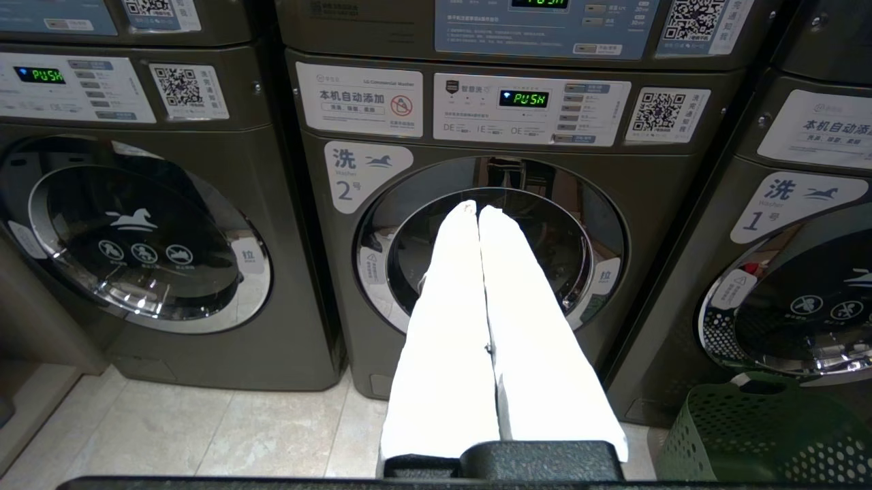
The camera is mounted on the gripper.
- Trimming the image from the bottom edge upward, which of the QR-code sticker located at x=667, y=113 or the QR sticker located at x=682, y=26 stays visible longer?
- the QR sticker
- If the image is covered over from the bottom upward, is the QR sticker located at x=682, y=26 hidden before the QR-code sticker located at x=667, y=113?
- no
